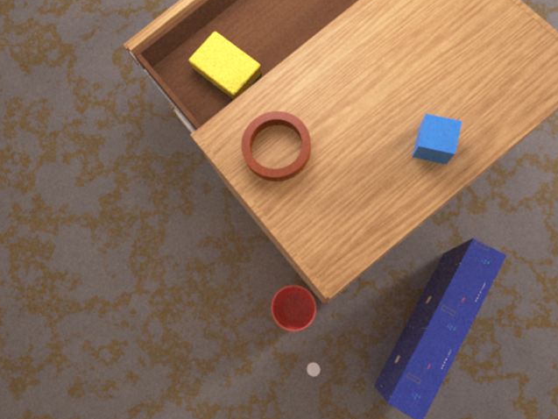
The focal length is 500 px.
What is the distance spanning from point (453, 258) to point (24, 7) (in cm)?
116.9

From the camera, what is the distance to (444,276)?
880 millimetres

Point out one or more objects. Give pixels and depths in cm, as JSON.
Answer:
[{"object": "cup", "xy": [293, 308], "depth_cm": 101.5}, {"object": "block", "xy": [437, 138], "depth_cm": 67.9}, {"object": "sponge", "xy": [225, 66], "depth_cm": 82.7}]

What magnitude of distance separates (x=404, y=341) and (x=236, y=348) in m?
0.326

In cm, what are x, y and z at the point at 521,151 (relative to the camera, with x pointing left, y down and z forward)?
(-49.6, -12.0, 104.9)

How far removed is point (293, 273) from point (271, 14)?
504mm

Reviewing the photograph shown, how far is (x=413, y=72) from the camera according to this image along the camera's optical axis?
2.468 ft

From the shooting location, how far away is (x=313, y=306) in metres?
0.948

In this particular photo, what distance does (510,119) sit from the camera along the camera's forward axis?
72.6 centimetres

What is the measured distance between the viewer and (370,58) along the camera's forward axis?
76.3 cm

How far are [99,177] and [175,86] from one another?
1.194 ft

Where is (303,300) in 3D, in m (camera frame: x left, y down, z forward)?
(-0.049, 0.183, 1.016)

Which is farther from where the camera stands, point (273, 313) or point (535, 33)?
point (273, 313)

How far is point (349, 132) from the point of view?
74.1cm

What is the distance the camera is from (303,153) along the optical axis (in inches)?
28.12

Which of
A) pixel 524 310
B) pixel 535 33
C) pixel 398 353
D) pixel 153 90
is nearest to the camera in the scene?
pixel 535 33

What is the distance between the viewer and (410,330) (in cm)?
91.9

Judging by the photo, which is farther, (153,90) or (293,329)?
(153,90)
